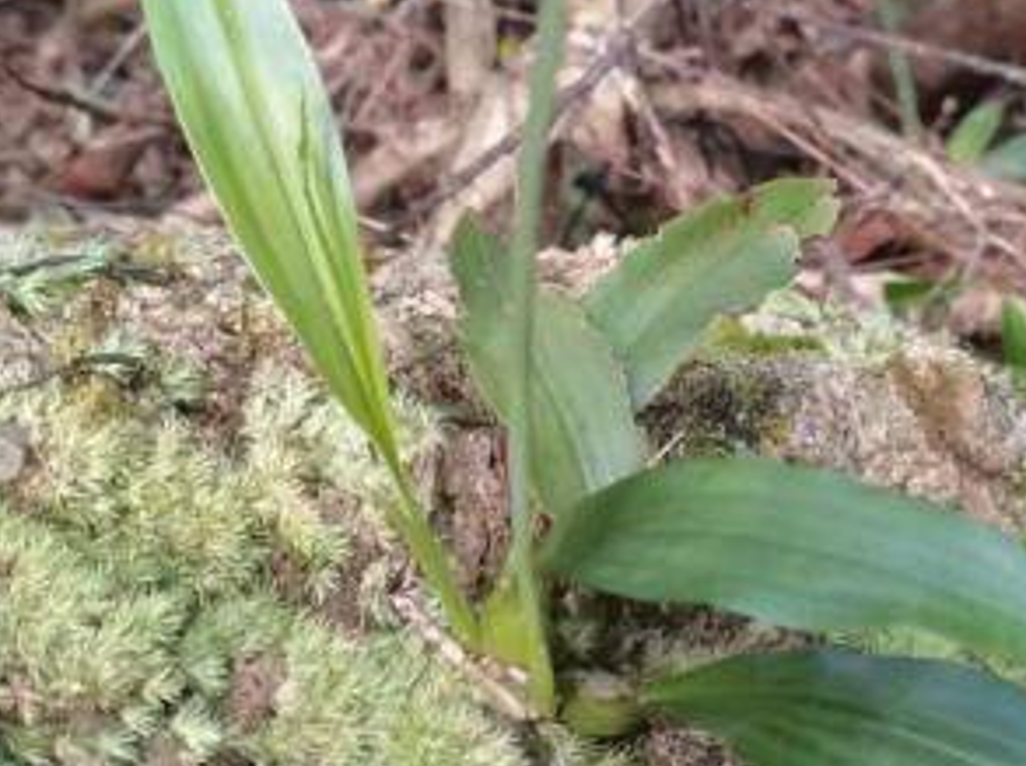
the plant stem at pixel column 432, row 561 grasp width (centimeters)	0.5
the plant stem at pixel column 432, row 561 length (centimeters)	3.7
